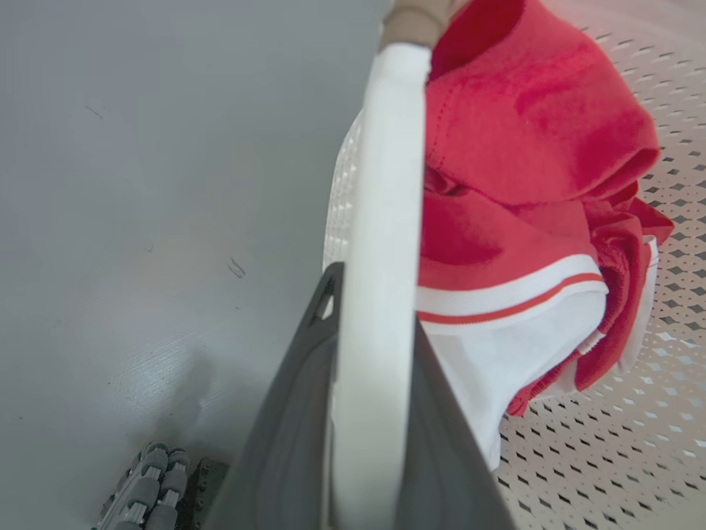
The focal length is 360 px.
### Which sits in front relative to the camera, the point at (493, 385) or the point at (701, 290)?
the point at (493, 385)

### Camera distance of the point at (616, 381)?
23.8 cm

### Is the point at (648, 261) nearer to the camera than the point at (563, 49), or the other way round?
the point at (563, 49)

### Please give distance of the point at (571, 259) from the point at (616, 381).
16.4 cm

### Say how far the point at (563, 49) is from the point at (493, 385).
11.2 cm

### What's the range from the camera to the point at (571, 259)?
13.1 cm

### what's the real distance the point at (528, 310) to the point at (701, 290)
18.9 cm

